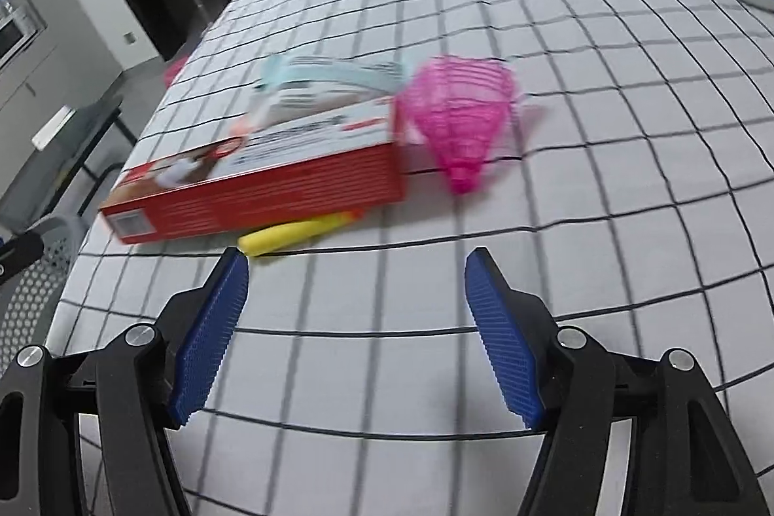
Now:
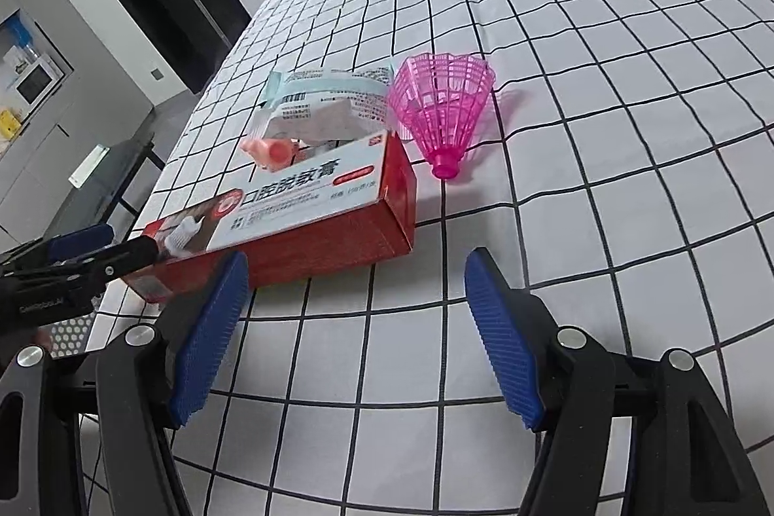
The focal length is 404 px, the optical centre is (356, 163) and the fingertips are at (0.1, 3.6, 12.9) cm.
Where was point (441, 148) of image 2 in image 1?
[459, 160]
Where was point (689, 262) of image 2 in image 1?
[703, 304]
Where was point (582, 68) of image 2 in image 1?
[603, 91]
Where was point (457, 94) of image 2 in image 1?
[473, 102]
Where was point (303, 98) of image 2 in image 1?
[306, 86]
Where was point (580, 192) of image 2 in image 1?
[602, 223]
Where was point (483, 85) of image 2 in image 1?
[502, 96]
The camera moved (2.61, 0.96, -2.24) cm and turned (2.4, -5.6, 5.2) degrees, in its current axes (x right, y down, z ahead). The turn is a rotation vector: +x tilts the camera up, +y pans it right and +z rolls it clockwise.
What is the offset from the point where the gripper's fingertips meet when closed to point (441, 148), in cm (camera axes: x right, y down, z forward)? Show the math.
Same point in image 1: (459, 160)
Lens distortion: small
Corrected for the turn = (459, 160) rotated by (-2.4, 5.6, -5.2) degrees = (502, 166)
Parallax in x = 502 - 441 = 61 px
Pixels from centre = 502 - 356 = 146 px
Depth = (focal length * move right - pixels from centre * move ahead) / parallax = (404 * 2.61 - 146 * (-2.24)) / 61 = (1054.44 - (-327.04)) / 61 = 1381.48 / 61 = 22.6 cm
Right of the camera = (x - centre x) * depth / focal length = (441 - 356) * 22.6 / 404 = 4.8 cm
Down from the camera = (y - centre y) * depth / focal length = (148 - 163) * 22.6 / 404 = -0.8 cm
From the fingertips = (right, down, depth) - fingertips = (4.8, -0.8, 22.6) - (0.1, 3.6, 12.9) = (4.7, -4.4, 9.7) cm
Between the fingers? no
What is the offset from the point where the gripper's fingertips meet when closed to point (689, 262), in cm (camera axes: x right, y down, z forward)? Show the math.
Same point in image 1: (703, 304)
Lens distortion: too large to triangulate
Depth by eye: about 12.2 cm
Right of the camera: about 14.0 cm
Down from the camera: about 4.1 cm
From the fingertips = (right, down, depth) - fingertips = (14.0, 4.1, 12.2) - (0.1, 3.6, 12.9) = (13.9, 0.5, -0.7) cm
Between the fingers? no
